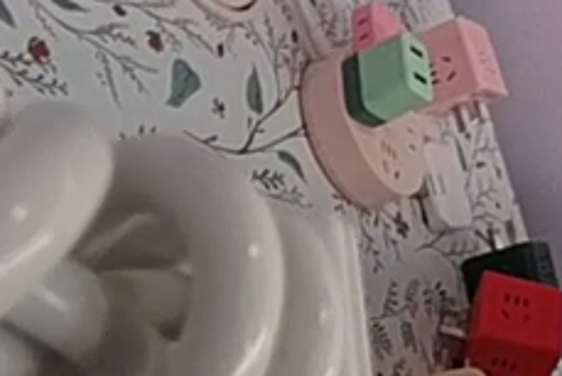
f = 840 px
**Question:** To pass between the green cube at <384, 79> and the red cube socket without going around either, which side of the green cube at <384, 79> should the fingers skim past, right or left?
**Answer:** Right.

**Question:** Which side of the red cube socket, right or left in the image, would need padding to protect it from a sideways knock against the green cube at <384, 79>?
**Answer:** Left.

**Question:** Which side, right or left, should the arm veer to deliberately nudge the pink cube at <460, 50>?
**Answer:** Right.

